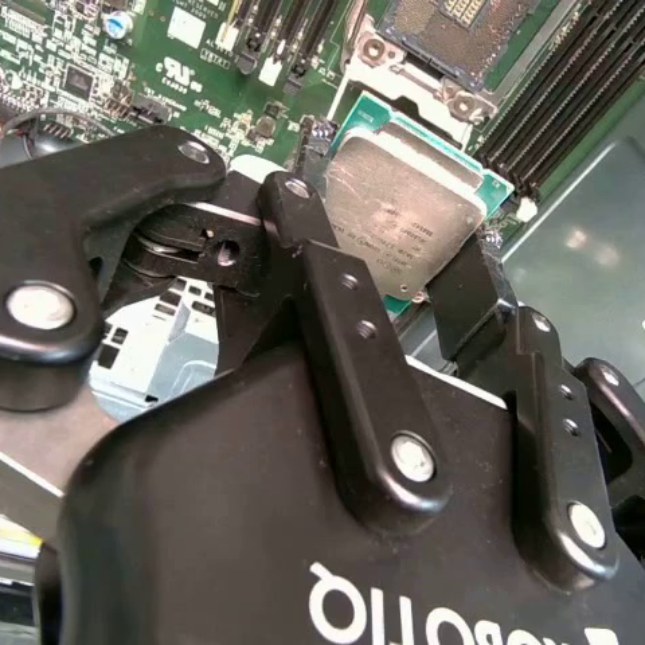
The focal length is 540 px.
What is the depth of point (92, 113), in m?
0.239
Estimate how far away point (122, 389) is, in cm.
25.3
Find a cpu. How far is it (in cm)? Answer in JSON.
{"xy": [405, 202], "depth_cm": 14.7}
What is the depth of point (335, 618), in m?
0.056
